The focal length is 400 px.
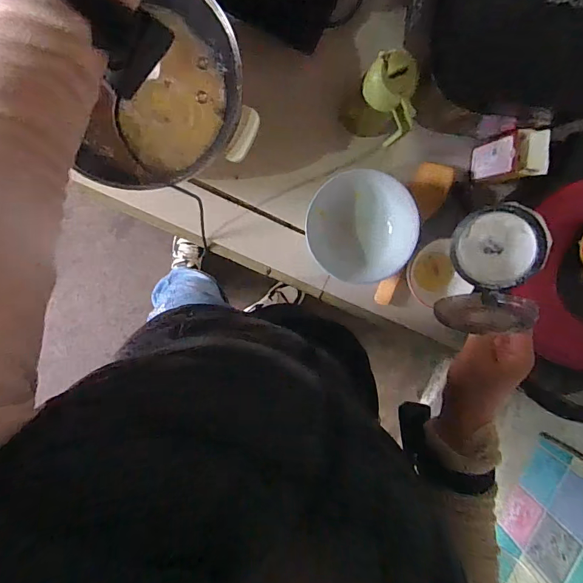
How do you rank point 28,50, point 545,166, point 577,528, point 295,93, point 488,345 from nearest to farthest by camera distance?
point 28,50
point 488,345
point 545,166
point 295,93
point 577,528

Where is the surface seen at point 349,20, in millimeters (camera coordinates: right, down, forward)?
(86, -404, 603)

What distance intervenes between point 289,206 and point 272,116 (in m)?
0.146

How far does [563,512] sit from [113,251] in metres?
1.316

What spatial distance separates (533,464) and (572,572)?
0.645 feet

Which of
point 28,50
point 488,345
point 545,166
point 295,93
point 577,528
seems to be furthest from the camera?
point 577,528

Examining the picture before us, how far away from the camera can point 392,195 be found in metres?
0.609

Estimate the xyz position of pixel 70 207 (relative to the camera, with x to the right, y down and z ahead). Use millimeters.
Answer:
(-650, -246, 1195)

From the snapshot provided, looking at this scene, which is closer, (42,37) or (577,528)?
(42,37)

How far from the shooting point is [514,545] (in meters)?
0.832

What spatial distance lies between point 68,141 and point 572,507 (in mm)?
973

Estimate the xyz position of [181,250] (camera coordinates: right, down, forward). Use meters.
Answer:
(-0.331, -0.123, 1.215)

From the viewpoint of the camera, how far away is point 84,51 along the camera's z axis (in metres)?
0.279

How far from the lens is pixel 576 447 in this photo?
2.661 ft

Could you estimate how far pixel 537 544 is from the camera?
0.796 metres

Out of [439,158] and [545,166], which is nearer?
[545,166]

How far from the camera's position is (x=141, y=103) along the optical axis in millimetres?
569

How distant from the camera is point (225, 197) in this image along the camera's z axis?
0.654 m

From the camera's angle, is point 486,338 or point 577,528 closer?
point 486,338

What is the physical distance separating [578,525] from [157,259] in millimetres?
1253

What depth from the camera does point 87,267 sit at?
1.257m

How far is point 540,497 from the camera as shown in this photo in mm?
820

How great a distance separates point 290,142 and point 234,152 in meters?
0.170
